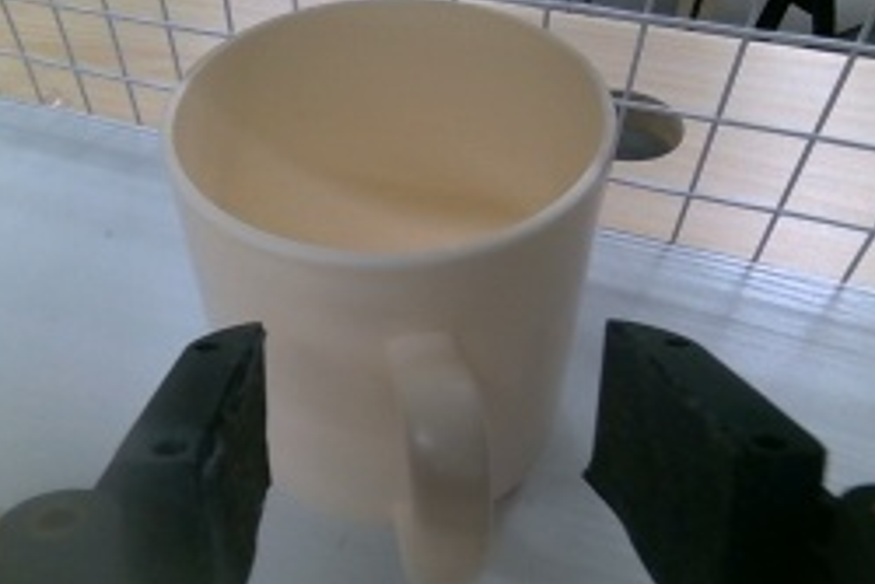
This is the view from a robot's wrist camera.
Input: What's the real length of the mug, longest dimension in inches?
Output: about 4.5in
Input: i need the depth for the handle
Give it in inches.
Output: about 4.5in
Input: What's the z-distance of the mug from the camera in inches?
Output: about 7.2in
